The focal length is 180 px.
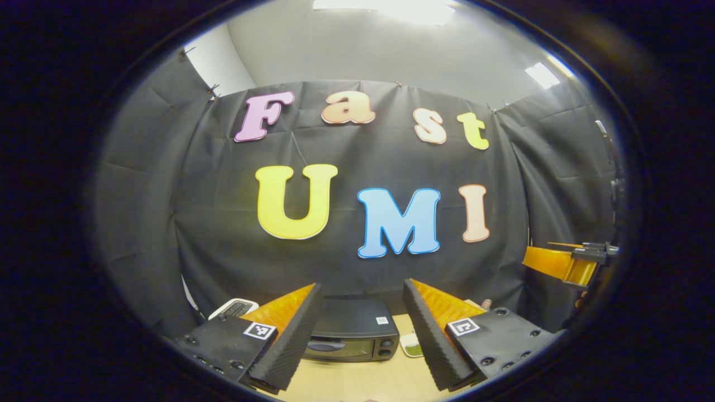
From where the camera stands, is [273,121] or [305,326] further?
[273,121]

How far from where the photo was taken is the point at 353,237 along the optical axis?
0.561 m

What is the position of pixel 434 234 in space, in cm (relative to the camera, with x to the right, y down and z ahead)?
(26.4, 12.0, 57.3)

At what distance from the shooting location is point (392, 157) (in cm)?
57.5

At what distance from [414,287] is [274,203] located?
533 millimetres

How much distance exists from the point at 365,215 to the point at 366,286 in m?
0.286

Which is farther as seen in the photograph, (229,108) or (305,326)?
(229,108)

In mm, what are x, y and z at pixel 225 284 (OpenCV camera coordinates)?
(-580, 396, 539)

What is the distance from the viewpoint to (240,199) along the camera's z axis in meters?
0.541

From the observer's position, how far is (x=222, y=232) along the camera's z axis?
21.10 inches

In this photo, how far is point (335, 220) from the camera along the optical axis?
0.558 metres

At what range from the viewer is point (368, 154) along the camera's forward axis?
57.1cm

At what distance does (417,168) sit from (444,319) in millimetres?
569

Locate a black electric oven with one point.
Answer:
(352, 329)

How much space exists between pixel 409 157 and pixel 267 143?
51.1cm

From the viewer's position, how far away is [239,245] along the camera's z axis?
1.777 ft

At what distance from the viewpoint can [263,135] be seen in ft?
1.847
